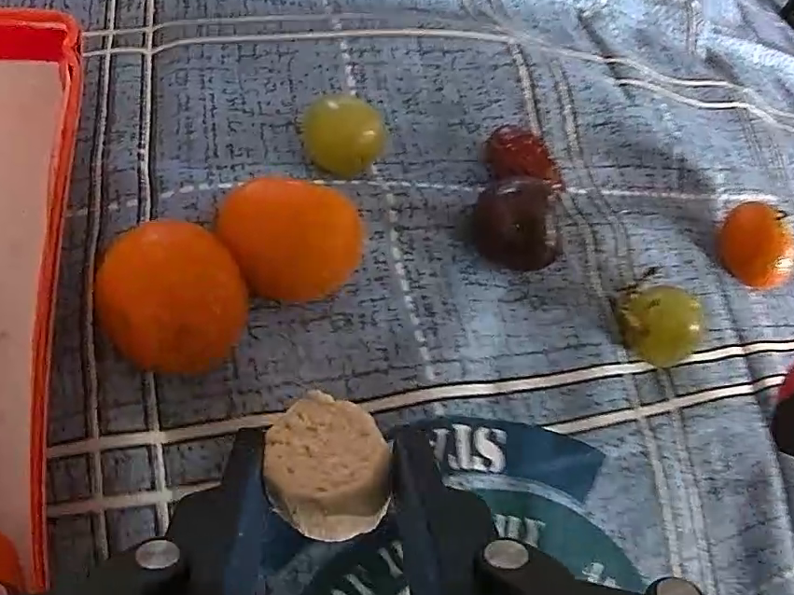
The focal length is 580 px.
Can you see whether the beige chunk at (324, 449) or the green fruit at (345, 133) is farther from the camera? the green fruit
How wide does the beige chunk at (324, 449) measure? 0.9 inches
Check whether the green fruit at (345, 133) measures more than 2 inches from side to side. no
